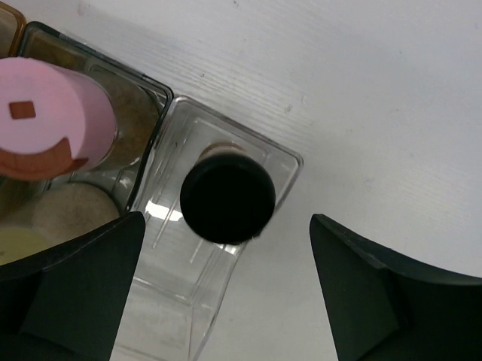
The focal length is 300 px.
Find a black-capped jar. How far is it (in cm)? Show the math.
Location: (226, 199)
Endpoints: (190, 169), (265, 225)
Span in pixels = sqrt((265 - 190)^2 + (225 - 169)^2) = 94 px
True span: about 3.9 cm
Depth = focal length * true span / span in pixels = 300 * 3.9 / 94 = 12.4 cm
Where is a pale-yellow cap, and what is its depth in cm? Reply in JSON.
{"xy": [15, 244], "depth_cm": 13.7}
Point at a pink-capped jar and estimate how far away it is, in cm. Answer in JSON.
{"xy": [45, 116], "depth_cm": 11.1}
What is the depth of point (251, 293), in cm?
25.1
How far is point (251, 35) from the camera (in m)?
0.211
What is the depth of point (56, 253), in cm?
9.2
